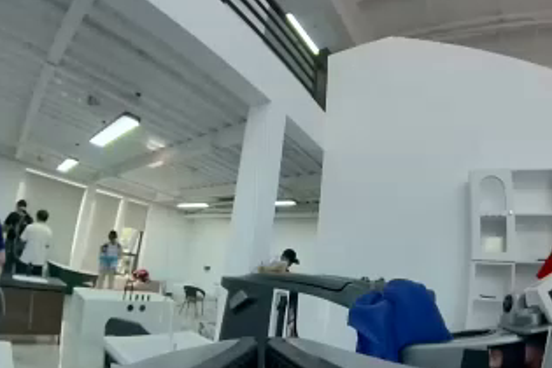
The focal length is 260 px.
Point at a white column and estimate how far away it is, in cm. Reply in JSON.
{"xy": [253, 202], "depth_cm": 186.1}
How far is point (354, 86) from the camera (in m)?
2.697
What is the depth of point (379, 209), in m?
2.247
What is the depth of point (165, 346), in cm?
152.8
